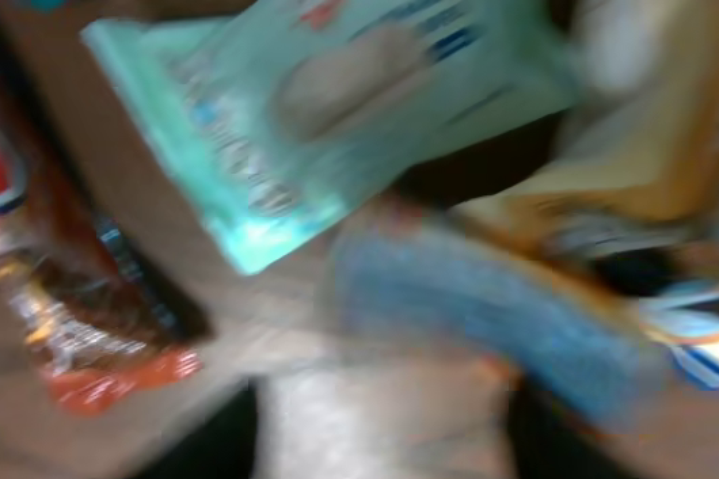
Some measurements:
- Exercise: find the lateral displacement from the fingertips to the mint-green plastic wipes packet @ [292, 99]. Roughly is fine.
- left: 1 in
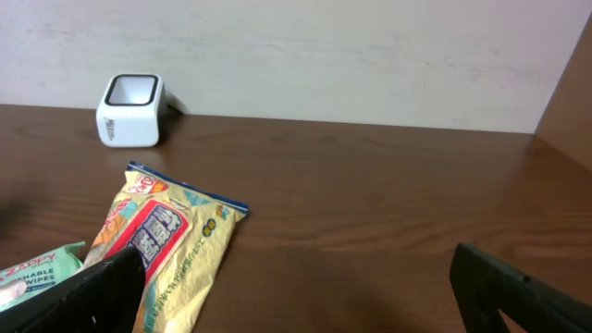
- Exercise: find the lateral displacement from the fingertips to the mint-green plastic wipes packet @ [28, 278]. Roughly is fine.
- left: 8 in
